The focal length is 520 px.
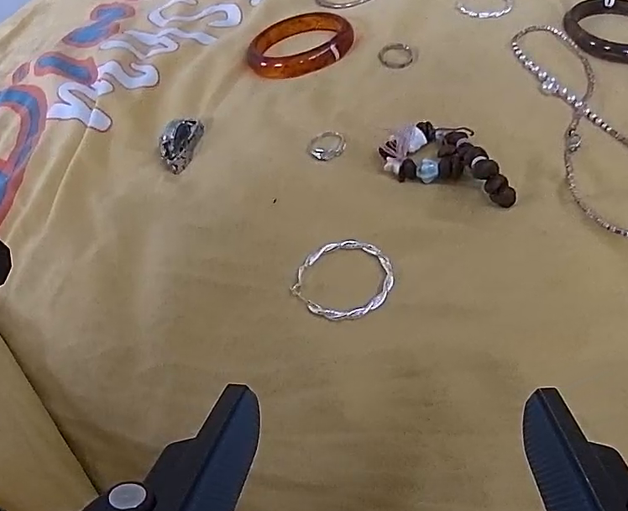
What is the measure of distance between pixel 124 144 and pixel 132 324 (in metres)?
0.138

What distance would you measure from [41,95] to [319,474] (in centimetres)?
39.9

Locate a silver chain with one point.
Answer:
[597, 143]

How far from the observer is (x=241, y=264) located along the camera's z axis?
0.749 feet

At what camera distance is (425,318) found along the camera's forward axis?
191 mm

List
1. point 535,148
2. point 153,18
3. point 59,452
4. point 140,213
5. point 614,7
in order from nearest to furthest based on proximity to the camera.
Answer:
point 59,452, point 535,148, point 140,213, point 614,7, point 153,18

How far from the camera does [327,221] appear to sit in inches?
9.16

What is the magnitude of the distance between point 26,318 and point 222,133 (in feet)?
0.495

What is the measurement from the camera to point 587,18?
28.9 cm

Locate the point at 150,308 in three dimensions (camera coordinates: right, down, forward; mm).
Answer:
(-74, 23, 225)

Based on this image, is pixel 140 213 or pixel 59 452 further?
pixel 140 213

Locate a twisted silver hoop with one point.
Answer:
[342, 279]

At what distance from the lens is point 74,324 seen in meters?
0.231

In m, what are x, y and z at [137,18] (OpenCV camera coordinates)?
(-0.178, -0.227, 0.447)

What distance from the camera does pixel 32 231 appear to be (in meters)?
0.283

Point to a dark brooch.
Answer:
(179, 143)

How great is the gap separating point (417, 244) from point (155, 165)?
163 millimetres

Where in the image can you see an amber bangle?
(300, 44)

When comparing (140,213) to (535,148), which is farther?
(140,213)

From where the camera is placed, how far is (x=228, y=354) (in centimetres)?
20.2

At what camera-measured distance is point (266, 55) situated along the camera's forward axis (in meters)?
0.345

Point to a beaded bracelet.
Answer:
[447, 159]

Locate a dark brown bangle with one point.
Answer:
[618,28]
